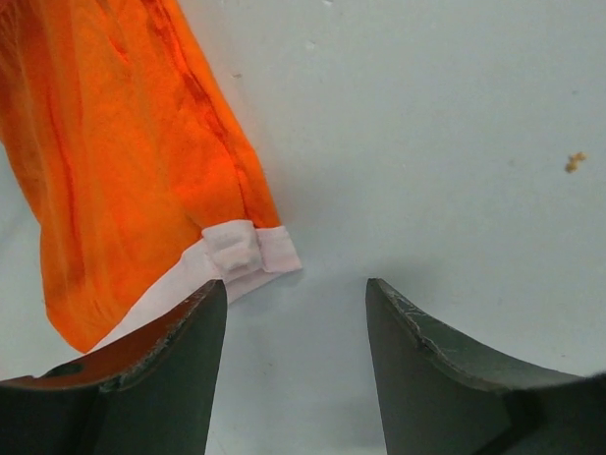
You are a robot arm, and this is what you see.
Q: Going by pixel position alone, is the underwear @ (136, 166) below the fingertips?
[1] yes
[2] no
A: 2
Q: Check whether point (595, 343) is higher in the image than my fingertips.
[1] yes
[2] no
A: 2
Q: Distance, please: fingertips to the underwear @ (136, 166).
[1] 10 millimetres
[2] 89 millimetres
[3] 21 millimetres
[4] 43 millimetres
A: 2
